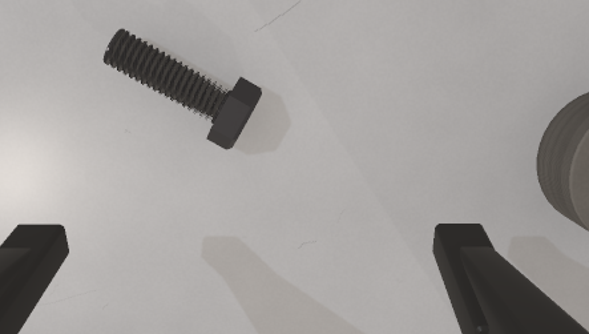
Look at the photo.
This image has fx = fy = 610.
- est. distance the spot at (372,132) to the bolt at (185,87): 5.1 cm.
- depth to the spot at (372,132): 16.4 cm.
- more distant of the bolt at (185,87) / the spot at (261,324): The spot at (261,324).
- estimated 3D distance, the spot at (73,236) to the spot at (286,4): 8.5 cm.
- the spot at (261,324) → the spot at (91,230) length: 5.4 cm.
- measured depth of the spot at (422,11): 15.8 cm.
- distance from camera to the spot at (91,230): 16.9 cm.
